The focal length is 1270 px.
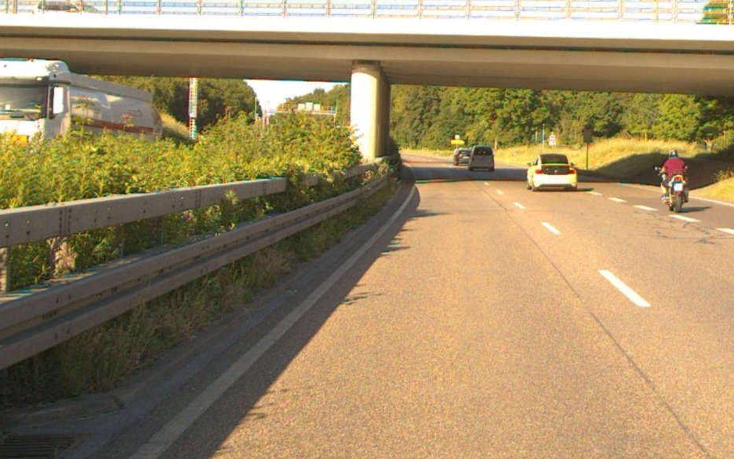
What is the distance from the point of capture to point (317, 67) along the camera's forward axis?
68622mm

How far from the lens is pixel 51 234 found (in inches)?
308

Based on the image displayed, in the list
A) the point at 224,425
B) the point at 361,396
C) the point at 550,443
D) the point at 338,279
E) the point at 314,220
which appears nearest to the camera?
the point at 550,443

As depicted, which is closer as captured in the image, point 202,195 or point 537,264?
point 202,195

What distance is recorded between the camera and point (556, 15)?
50.3m

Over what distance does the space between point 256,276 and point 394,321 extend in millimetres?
2493

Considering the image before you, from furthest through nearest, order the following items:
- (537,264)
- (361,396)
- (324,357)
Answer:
(537,264), (324,357), (361,396)

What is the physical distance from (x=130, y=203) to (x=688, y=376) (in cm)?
422

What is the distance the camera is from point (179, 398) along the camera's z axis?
812 cm

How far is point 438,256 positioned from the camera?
18.8 meters

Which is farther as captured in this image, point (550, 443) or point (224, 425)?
point (224, 425)

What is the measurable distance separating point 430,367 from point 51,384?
273cm

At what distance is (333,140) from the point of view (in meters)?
28.9

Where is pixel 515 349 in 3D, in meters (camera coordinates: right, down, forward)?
(1.16, 0.90, 9.92)

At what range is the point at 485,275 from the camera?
627 inches

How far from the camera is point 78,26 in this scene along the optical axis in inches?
2396

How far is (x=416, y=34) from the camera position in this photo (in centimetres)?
5390

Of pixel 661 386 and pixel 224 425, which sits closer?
pixel 224 425

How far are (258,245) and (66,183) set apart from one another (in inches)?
183

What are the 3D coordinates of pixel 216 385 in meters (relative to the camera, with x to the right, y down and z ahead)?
(-0.97, 0.96, 8.47)

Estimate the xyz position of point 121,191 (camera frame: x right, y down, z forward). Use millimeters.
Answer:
(-1924, -290, 10252)

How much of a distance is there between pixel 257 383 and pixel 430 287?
20.0 ft

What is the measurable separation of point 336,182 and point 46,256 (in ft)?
54.2
